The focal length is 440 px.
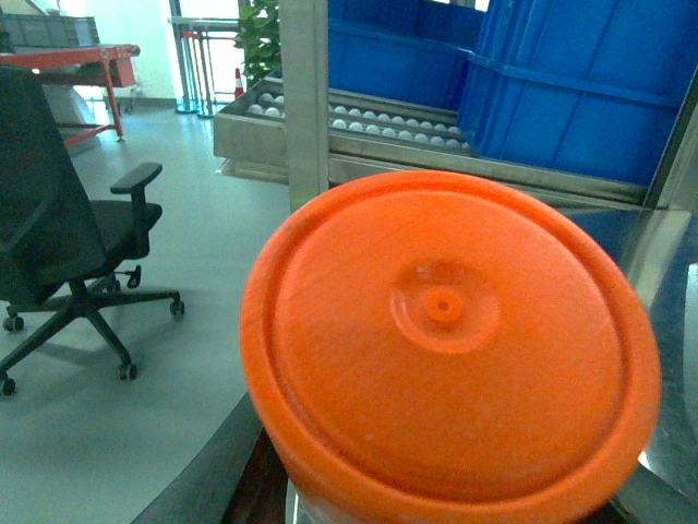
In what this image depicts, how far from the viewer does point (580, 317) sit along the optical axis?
0.206ft

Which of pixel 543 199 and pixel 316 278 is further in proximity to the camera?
pixel 543 199

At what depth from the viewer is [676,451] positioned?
1.069 feet

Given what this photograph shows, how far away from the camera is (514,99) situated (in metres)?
0.755

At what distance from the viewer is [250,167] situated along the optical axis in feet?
2.575

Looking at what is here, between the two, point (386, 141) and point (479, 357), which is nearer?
point (479, 357)

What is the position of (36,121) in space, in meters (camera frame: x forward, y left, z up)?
(1.088, 0.796, 0.372)

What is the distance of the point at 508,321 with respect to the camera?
64 millimetres

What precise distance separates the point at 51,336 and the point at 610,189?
5.553 ft

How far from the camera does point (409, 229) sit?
65mm

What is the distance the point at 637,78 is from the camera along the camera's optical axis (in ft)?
2.387

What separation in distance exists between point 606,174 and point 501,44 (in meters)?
0.309

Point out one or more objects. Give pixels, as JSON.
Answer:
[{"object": "red-framed bench", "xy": [77, 61]}]

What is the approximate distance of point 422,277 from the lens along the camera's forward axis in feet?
0.212

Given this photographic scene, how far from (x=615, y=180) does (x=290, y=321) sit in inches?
35.44

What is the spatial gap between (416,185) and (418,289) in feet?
0.053

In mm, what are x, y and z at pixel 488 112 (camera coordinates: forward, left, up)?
(813, -244, 294)

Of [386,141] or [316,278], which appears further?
[386,141]
